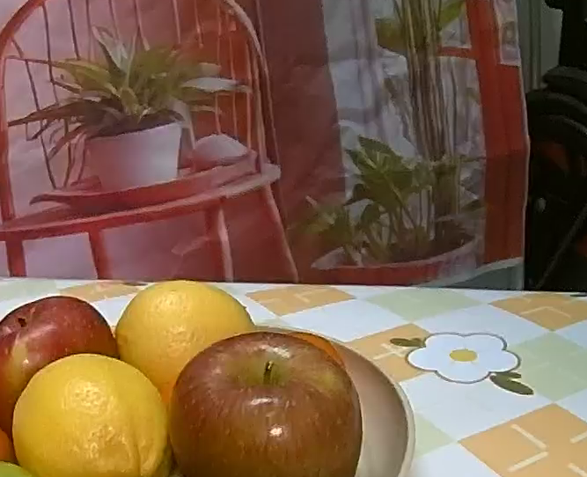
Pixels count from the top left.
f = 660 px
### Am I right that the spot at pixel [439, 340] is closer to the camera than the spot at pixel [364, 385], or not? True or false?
False.

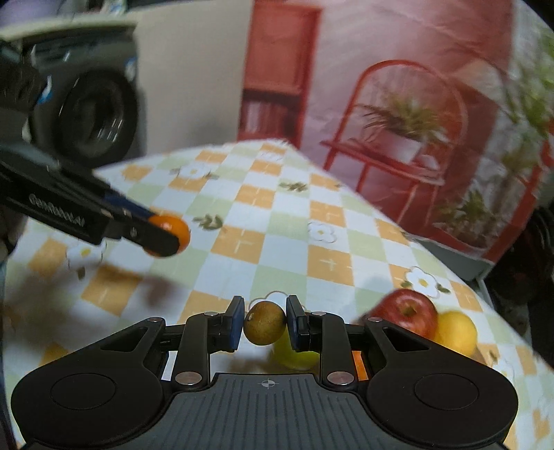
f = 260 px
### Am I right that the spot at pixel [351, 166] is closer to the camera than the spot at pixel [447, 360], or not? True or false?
False.

